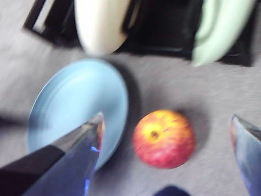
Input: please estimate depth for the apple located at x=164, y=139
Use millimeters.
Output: Roughly 282 millimeters
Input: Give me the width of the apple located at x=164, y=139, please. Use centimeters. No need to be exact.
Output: Roughly 8 centimeters
